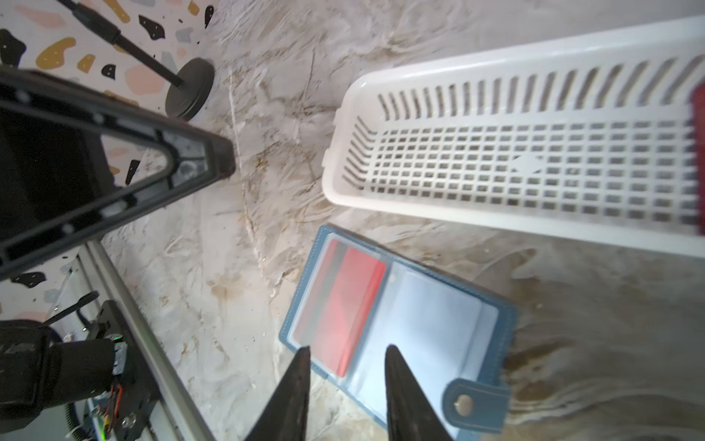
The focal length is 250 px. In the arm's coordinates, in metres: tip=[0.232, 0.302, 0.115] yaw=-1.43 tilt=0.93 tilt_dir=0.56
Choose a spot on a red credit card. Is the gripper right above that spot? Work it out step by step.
Red credit card: pixel (349, 276)
Spot straight below the gripper: (408, 340)
Offset right in the image ≈ -0.043 m
Offset up in the image ≈ 0.043 m
Image right, in the arm's axes = (cos(yaw), sin(yaw)) = (cos(-1.43), sin(-1.43)) = (0.140, -0.990)
Image up, in the arm's axes = (-sin(yaw), cos(yaw)) = (0.990, 0.140)
Move = offset right × image right + offset up × image up = -0.043 × (0.140, -0.990) + 0.043 × (0.990, 0.140) = (0.037, 0.049) m
Target = tip + move = (0.232, 0.302) + (0.037, 0.049) = (0.269, 0.351) m
Length of the move = √(0.037² + 0.049²) = 0.061 m
Lined up (within 0.02 m)? 0.061 ≥ 0.02, so no
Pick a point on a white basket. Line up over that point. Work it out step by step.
White basket: pixel (539, 138)
Spot straight below the gripper: (408, 340)
Offset right in the image ≈ 0.101 m
Offset up in the image ≈ 0.121 m
Image right, in the arm's axes = (cos(yaw), sin(yaw)) = (cos(-1.43), sin(-1.43)) = (0.140, -0.990)
Image up, in the arm's axes = (-sin(yaw), cos(yaw)) = (0.990, 0.140)
Move = offset right × image right + offset up × image up = 0.101 × (0.140, -0.990) + 0.121 × (0.990, 0.140) = (0.134, -0.083) m
Target = tip + move = (0.232, 0.302) + (0.134, -0.083) = (0.366, 0.219) m
Length of the move = √(0.134² + (-0.083)²) = 0.158 m
Lined up before moving (within 0.02 m)? 0.158 ≥ 0.02, so no
